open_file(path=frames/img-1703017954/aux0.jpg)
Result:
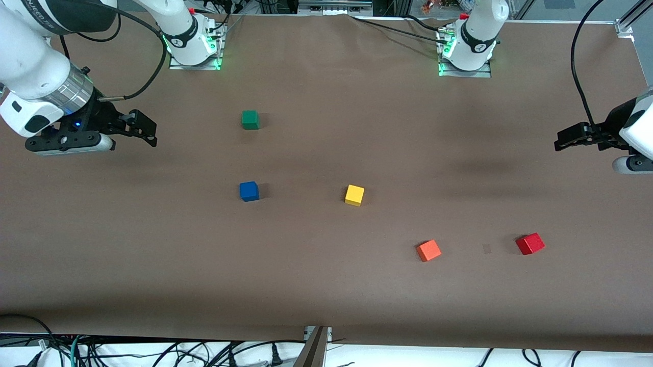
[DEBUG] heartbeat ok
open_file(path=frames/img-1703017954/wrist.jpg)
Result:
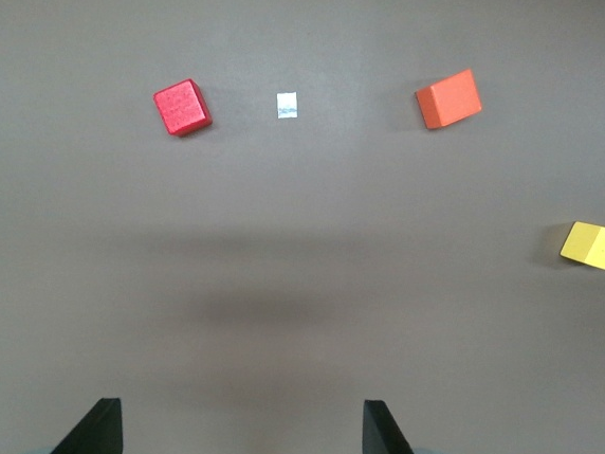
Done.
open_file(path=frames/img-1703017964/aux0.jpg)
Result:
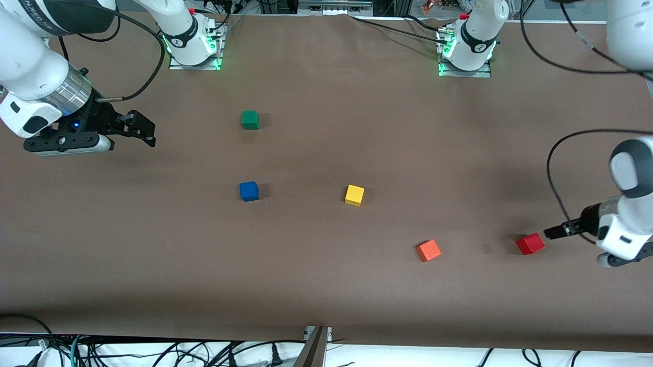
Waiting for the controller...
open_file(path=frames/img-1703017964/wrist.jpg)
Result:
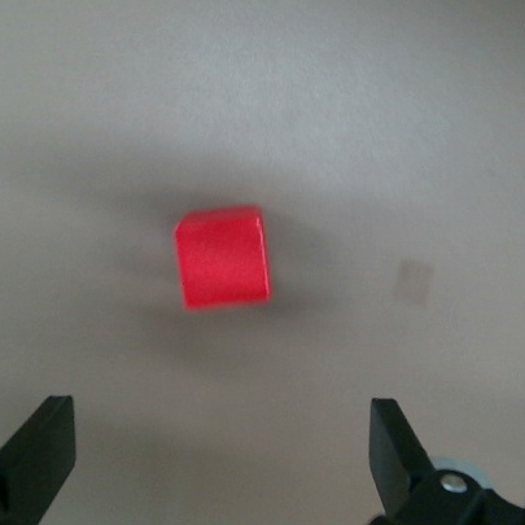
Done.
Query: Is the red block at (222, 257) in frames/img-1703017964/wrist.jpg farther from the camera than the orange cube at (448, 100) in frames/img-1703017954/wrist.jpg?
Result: no
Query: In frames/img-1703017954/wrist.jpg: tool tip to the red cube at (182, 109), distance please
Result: roughly 39.2 centimeters
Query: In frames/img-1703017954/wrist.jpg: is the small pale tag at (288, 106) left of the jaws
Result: no
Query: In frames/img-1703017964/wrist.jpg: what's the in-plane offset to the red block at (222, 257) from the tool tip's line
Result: left 0.8 centimeters, up 3.1 centimeters
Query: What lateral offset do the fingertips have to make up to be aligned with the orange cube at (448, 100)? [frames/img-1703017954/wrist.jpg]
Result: right 21.7 centimeters
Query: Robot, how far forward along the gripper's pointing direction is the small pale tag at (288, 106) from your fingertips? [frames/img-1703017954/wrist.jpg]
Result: roughly 36.9 centimeters
